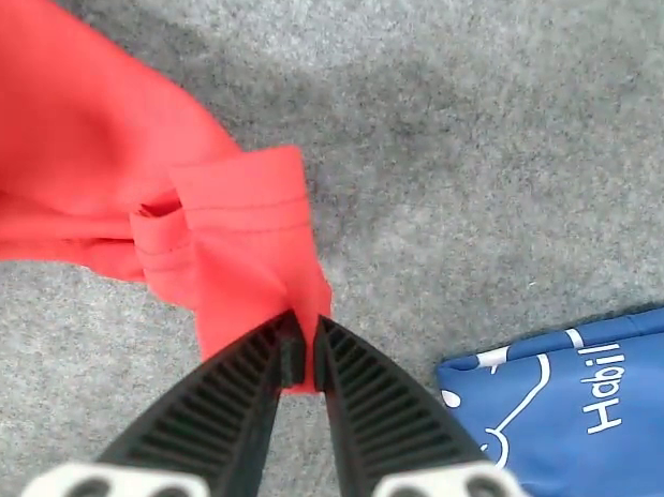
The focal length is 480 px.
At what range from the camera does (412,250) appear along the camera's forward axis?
0.24 meters

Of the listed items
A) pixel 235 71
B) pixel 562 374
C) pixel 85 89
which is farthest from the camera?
pixel 562 374

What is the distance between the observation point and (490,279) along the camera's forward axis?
248 mm

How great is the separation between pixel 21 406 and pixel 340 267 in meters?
0.18

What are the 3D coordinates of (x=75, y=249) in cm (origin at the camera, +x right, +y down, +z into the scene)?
(-11.5, 0.0, 21.9)

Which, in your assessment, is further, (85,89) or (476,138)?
(476,138)

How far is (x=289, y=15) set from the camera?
209 millimetres

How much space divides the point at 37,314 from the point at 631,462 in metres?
0.32

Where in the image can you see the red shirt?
[246,215]

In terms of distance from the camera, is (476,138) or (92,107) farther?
(476,138)

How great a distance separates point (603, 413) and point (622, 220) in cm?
10.4

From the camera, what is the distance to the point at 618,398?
0.833 feet

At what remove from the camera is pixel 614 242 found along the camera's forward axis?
0.25m

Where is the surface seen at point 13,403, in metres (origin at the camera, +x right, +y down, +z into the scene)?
(-0.164, 0.080, 0.252)

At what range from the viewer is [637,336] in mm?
241

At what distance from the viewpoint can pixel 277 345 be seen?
119mm

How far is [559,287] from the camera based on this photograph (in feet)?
0.83

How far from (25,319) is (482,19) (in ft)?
0.84
